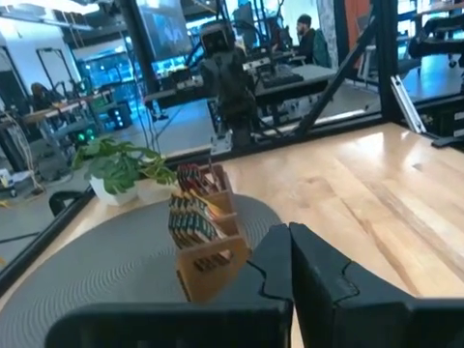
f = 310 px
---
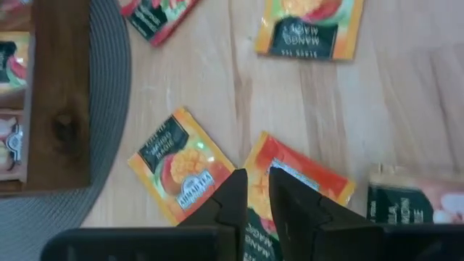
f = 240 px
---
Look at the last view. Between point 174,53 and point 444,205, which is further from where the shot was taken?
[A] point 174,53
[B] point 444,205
[A]

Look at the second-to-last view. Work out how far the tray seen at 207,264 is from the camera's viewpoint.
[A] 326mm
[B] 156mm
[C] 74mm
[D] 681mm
[A]

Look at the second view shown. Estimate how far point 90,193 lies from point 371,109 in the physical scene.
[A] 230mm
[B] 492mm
[A]

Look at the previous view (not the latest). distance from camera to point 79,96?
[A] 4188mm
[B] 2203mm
[A]

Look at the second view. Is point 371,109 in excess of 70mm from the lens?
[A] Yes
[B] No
[A]

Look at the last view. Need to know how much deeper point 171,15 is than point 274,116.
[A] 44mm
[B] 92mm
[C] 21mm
[A]

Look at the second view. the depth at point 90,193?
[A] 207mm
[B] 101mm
[A]

